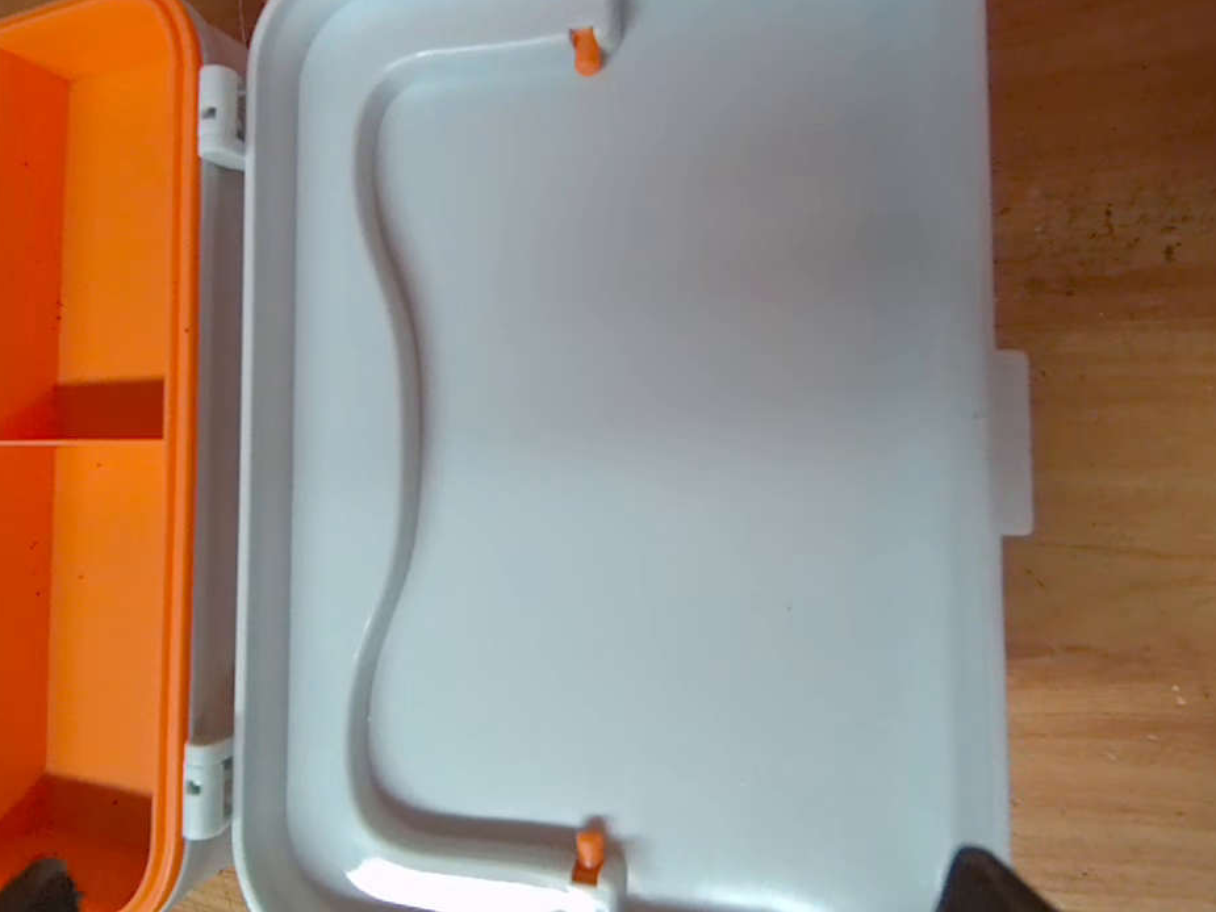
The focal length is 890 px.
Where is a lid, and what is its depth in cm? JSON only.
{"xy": [640, 404], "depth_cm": 20.1}
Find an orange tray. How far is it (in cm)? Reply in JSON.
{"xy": [1, 497], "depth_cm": 24.9}
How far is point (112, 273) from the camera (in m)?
0.257
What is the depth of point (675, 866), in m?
0.189
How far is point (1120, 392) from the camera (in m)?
0.234
